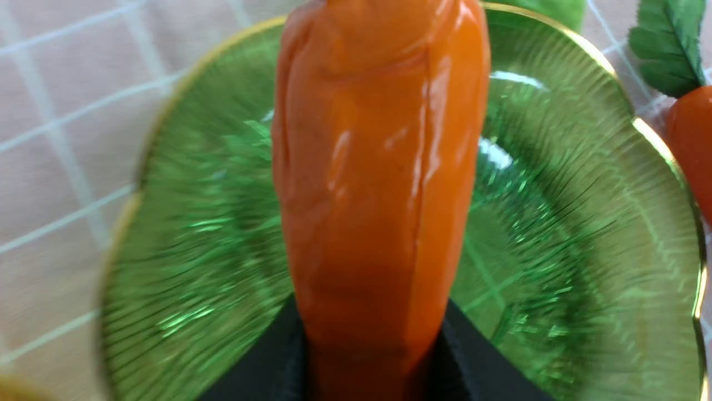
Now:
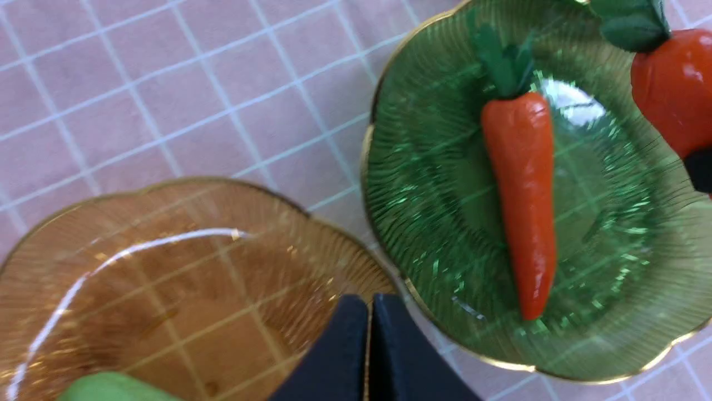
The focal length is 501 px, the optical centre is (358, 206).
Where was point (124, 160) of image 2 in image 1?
out of view
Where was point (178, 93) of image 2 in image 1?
out of view
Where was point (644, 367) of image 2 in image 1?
out of view
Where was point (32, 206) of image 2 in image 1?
out of view
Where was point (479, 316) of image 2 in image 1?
out of view
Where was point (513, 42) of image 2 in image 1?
hidden
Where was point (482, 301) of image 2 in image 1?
out of view
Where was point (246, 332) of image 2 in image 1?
out of view
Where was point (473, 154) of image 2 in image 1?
hidden
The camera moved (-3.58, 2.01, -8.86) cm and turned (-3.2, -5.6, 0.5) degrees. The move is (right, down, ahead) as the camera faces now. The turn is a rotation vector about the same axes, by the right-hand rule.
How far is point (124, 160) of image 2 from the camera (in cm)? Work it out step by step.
Same point in image 1: out of view, so can't triangulate
Depth ~ 30.7 cm
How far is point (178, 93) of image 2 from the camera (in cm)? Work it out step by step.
Same point in image 1: out of view, so can't triangulate
Depth ~ 31.6 cm
